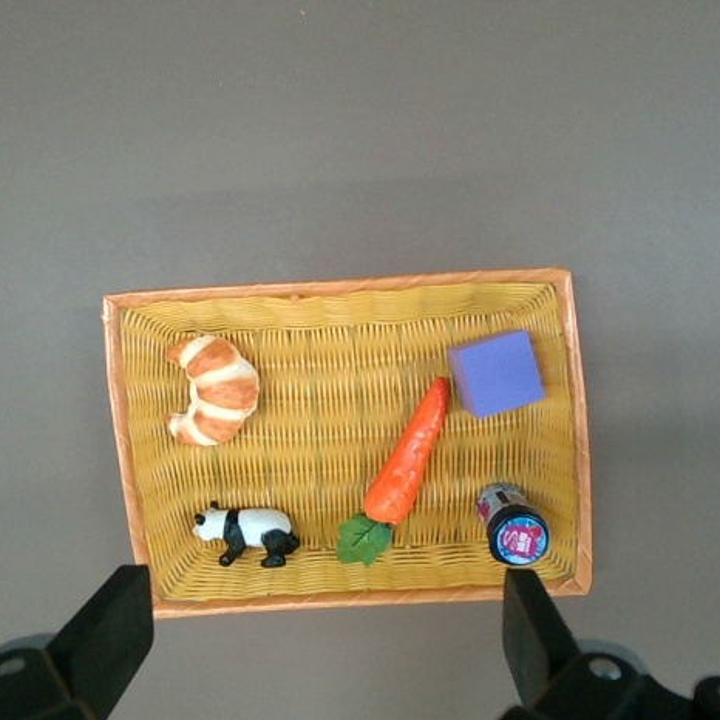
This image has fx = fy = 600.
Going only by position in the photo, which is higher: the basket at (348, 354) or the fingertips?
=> The basket at (348, 354) is higher in the photo.
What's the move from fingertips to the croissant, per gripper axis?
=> It needs 11.1 centimetres to the left, 2.7 centimetres up and 35.4 centimetres forward.
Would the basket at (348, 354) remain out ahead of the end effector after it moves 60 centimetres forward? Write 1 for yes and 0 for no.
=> 0
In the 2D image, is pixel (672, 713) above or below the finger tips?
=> In the 2D image, pixel (672, 713) is below the finger tips.
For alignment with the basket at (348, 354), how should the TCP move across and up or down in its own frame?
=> Aligning the claw with the basket at (348, 354) in the end effector's frame takes 0.6 centimetres to the left and 4.8 centimetres up.
